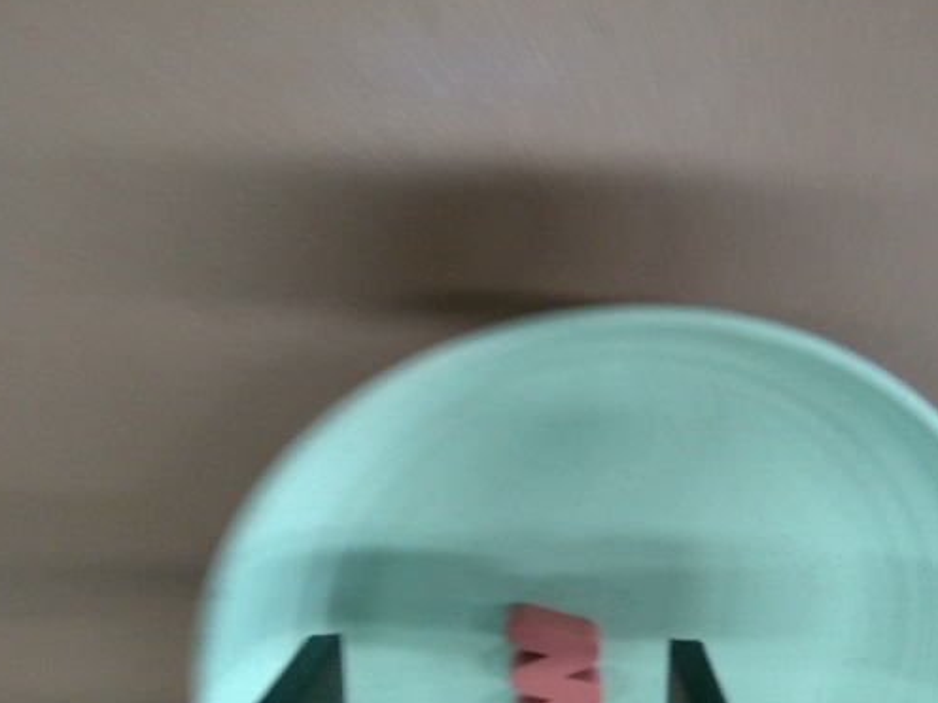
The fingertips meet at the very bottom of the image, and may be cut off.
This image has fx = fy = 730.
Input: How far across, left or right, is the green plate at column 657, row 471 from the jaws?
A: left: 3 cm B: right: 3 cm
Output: B
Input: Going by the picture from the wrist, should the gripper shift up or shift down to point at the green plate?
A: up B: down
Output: A
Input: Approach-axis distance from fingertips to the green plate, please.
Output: 2 cm.
